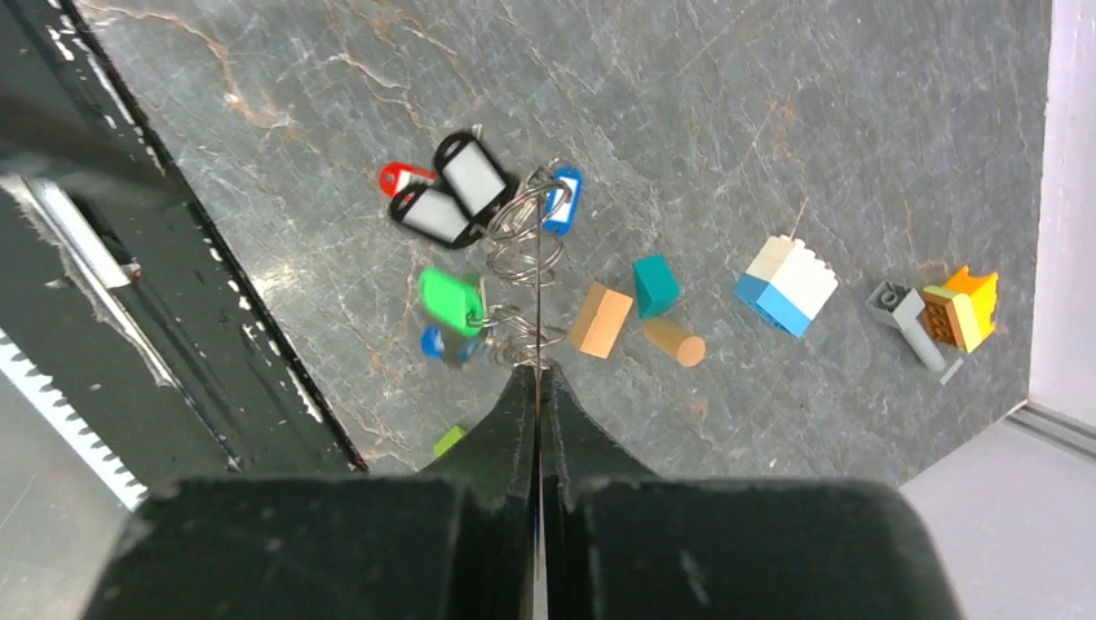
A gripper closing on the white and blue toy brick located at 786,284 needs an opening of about 3 inches.
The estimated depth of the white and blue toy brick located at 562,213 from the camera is 15 inches.
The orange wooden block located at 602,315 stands 1 inch high.
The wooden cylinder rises 2 inches from the work surface.
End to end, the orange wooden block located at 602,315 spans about 2 inches.
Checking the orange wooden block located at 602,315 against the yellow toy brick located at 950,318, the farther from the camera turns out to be the yellow toy brick.
